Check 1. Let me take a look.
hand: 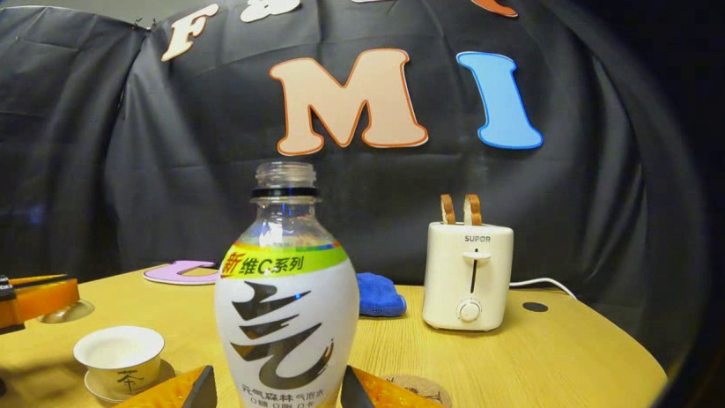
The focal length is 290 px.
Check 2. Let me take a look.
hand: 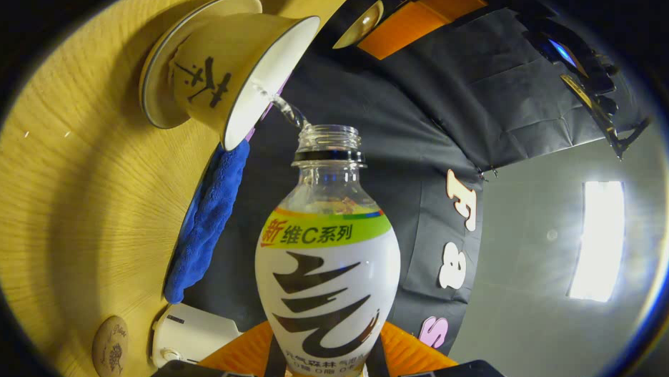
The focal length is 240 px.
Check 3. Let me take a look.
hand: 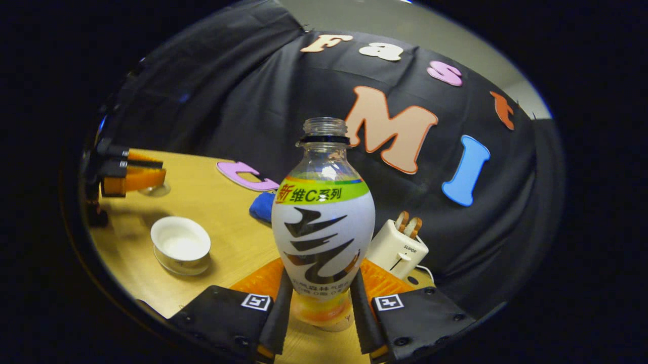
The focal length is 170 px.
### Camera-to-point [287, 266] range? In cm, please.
Roughly 8.7 cm from the viewpoint.

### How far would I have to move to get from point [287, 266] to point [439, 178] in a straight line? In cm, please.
That's roughly 64.2 cm.

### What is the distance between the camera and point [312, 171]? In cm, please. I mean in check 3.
8.1 cm or so.

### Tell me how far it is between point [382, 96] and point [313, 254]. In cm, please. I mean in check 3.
They're about 67.5 cm apart.

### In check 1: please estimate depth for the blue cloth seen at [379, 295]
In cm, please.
Roughly 49.0 cm.

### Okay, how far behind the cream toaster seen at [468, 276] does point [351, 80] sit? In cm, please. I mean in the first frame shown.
By about 37.5 cm.

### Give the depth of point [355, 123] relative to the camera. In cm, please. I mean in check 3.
The camera is 57.6 cm from point [355, 123].

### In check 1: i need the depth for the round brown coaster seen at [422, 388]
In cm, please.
23.1 cm or so.

